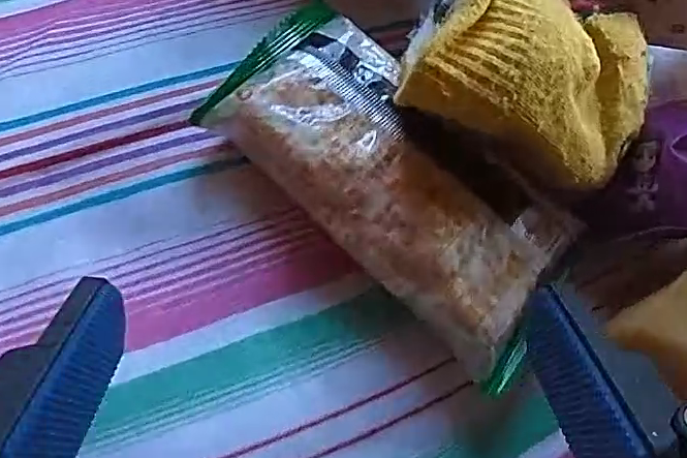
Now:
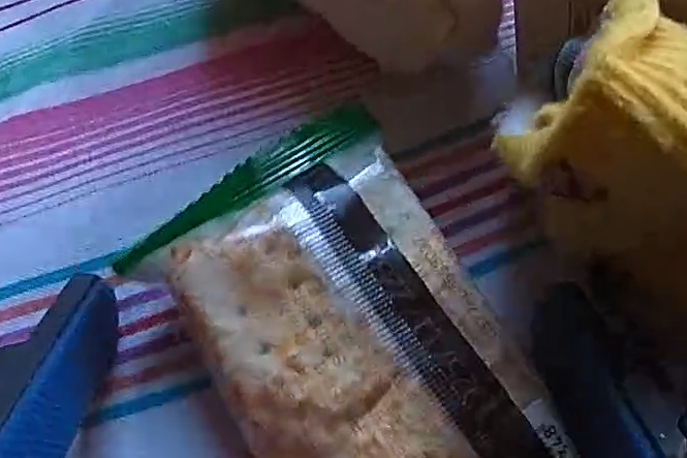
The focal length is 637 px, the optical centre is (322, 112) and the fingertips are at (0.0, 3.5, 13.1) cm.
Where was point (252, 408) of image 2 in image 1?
[314, 174]
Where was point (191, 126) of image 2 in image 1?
[223, 4]
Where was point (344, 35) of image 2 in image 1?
out of view
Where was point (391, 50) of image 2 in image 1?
out of view
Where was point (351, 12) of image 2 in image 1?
out of view
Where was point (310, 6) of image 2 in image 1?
out of view
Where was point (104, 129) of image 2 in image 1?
[159, 3]
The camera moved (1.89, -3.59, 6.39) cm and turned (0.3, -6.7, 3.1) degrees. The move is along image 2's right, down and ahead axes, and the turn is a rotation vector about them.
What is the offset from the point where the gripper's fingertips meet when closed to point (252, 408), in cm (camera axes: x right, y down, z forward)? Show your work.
In image 1: (314, 174)
Lens distortion: too large to triangulate
Depth ≈ 9.5 cm
Right of the camera ≈ -1.1 cm
Down from the camera ≈ 4.8 cm
From the fingertips = (right, down, depth) - fingertips = (-1.1, 4.8, 9.5) - (0.0, 3.5, 13.1) = (-1.1, 1.3, -3.6) cm
Would closing now pinch that exact spot? maybe
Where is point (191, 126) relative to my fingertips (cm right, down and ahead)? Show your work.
In image 1: (223, 4)
Lens distortion: small
Without the rotation = (223, 4) rotated by (-0.3, 6.7, -3.1) degrees = (293, 12)
Shift in y = 12 - 126 = -114 px
Pixels from centre = 12 - 112 = -100 px
Depth = (focal length · move down - pixels from centre · move ahead) / shift = (637 · (-3.59) - (-100) · 6.39) / (-114) = (-2286.83 - (-639)) / (-114) = -1647.83 / (-114) = 14.5 cm
Right of the camera = (x - centre x) · depth / focal length = (191 - 322) · 14.5 / 637 = -3.0 cm
Down from the camera = (y - centre y) · depth / focal length = (126 - 112) · 14.5 / 637 = 0.3 cm
From the fingertips = (right, down, depth) - fingertips = (-3.0, 0.3, 14.5) - (0.0, 3.5, 13.1) = (-3.0, -3.2, 1.4) cm
Would closing now pinch that exact spot? no
